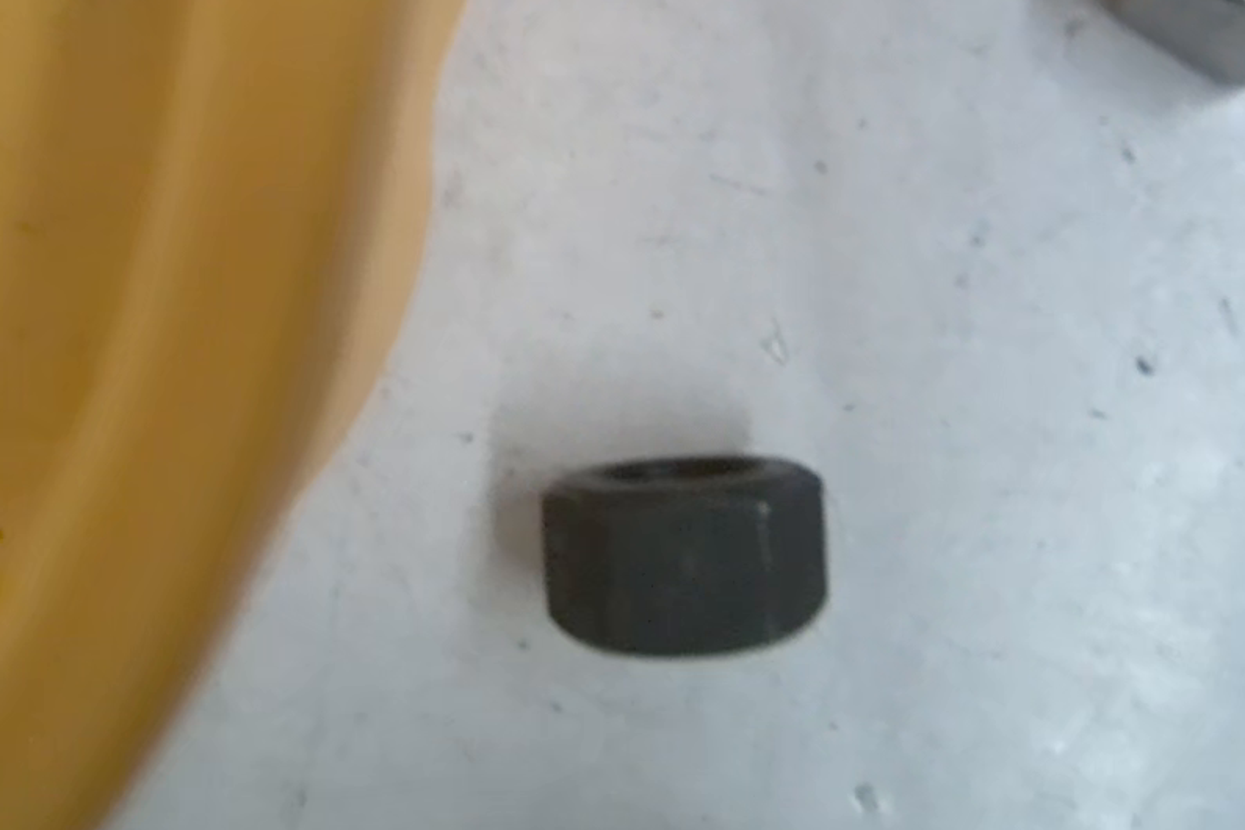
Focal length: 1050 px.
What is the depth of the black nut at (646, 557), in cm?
8.2
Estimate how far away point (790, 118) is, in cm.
9.5
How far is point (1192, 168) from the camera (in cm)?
9.4
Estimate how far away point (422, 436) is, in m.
0.096
